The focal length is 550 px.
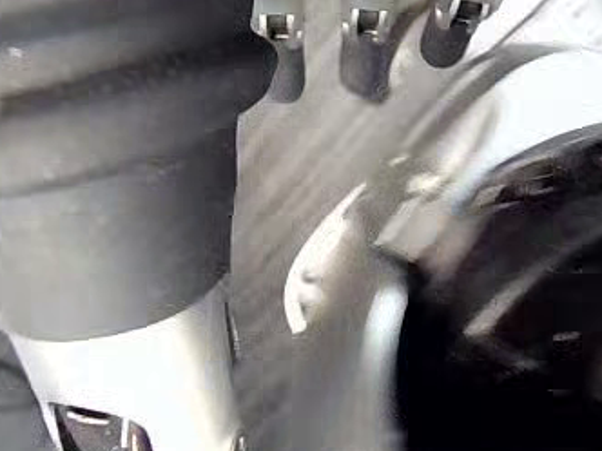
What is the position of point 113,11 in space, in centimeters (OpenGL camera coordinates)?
(-1.5, 1.7, -4.3)

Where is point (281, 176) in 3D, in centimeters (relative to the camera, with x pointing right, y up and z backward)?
(-2.3, 5.7, -63.5)

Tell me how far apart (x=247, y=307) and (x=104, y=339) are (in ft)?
2.184

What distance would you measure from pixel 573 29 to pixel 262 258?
0.423 metres

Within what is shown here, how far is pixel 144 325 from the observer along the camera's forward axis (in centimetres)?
5.9

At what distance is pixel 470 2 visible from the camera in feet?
0.568

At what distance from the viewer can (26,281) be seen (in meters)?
0.053

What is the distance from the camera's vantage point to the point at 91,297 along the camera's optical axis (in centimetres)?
5.5

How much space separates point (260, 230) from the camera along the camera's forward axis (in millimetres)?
667

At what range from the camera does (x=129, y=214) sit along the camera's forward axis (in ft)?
0.170

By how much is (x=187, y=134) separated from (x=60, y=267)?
0.057 ft

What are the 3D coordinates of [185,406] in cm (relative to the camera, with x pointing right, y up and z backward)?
(-1.4, -2.2, -6.6)

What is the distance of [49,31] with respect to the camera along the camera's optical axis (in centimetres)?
4.2

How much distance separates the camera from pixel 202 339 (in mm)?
65

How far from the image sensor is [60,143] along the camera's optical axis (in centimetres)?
4.5
